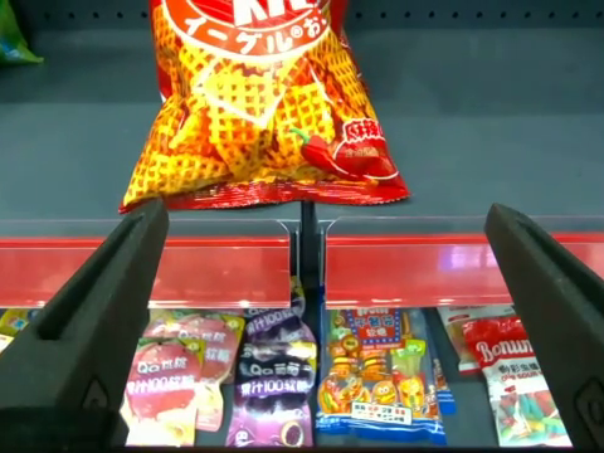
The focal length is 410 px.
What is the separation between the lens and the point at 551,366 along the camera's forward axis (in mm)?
93

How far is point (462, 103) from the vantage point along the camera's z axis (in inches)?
12.45

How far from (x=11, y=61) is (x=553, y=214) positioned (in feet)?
1.48

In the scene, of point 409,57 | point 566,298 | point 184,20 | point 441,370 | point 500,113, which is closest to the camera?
point 566,298

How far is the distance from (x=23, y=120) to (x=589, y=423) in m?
0.37

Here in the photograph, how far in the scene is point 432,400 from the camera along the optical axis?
1.882 ft

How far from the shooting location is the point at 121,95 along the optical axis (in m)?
0.34

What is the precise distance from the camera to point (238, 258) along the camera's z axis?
221 millimetres

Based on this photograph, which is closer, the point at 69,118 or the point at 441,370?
the point at 69,118

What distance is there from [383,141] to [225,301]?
0.406ft

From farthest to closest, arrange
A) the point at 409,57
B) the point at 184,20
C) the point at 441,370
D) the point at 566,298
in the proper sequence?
the point at 441,370, the point at 409,57, the point at 184,20, the point at 566,298

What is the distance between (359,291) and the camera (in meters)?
0.23

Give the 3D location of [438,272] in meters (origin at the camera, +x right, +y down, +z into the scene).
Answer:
(0.073, 0.025, 0.221)

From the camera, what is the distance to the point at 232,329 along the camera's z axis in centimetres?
66.9

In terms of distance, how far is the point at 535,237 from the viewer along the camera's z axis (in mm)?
108

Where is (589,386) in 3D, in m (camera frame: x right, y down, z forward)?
(0.056, 0.031, 0.080)

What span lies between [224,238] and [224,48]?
0.10 m

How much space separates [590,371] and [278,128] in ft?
0.51

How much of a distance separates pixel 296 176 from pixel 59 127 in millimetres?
200

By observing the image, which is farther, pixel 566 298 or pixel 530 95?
pixel 530 95

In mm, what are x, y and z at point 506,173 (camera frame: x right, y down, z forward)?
(126, -33, 254)

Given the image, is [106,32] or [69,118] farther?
[106,32]

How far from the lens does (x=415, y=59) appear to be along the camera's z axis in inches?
14.75
